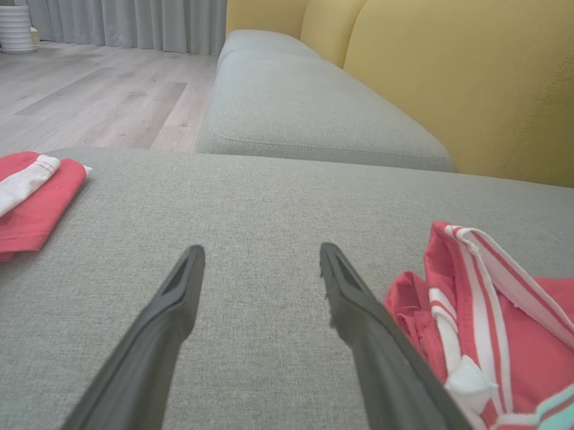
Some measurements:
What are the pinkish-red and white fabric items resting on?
They are resting on the grey fabric seat of a sofa.
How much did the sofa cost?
Can't tell from the photo.
What's the depth of the yellow backrest at [475, 77] in this frame? A rough figure will do. Answer in a sentence.
The yellow backrest at [475, 77] sits 696 mm from the camera.
Let me check the distance from the jersey at [523, 335] to the yellow backrest at [475, 77]. A rough figure will do. Answer in a sentence.
The 3D distance between the jersey at [523, 335] and the yellow backrest at [475, 77] comes to 699 mm.
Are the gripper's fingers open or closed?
The gripper's fingers are open, with nothing between them.
